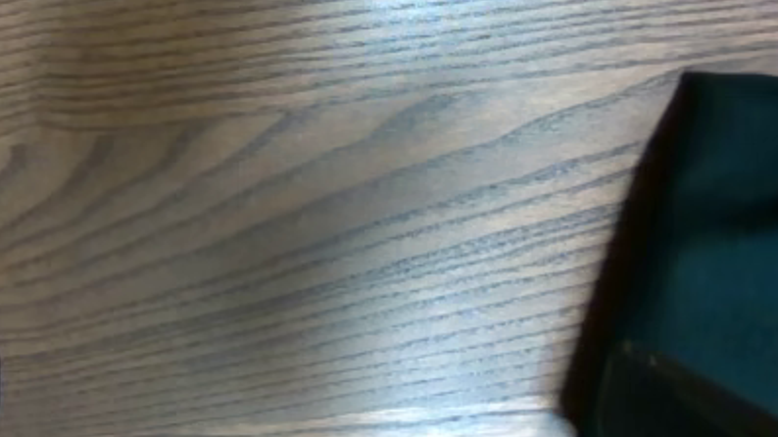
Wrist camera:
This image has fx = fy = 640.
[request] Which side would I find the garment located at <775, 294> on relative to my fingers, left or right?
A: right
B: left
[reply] A
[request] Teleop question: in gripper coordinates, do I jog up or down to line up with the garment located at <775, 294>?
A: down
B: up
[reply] A
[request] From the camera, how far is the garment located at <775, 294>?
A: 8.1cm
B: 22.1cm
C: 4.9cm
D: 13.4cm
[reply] B
